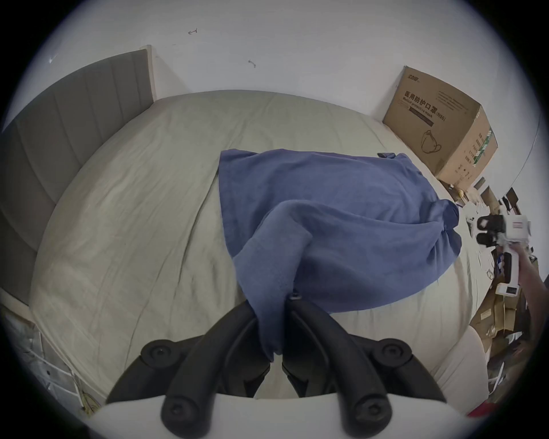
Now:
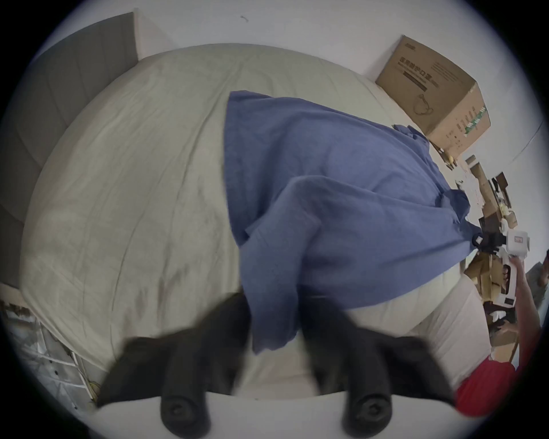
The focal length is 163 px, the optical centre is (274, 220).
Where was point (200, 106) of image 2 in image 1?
[199, 183]
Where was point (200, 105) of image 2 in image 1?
[199, 181]
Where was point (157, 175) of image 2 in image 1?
[160, 267]
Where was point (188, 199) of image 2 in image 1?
[190, 298]
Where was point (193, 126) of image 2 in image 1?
[192, 211]
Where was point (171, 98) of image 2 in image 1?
[172, 167]
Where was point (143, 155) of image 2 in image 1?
[146, 241]
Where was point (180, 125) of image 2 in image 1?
[179, 208]
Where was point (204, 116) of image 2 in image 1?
[202, 198]
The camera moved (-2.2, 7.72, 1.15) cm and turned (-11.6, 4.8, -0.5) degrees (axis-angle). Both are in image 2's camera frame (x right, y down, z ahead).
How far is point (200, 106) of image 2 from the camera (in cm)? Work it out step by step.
In image 1: (199, 183)
Lens distortion: too large to triangulate
Depth ≈ 20.8 cm
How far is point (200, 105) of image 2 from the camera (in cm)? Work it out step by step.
In image 1: (199, 181)
Lens distortion: too large to triangulate
Depth ≈ 20.9 cm
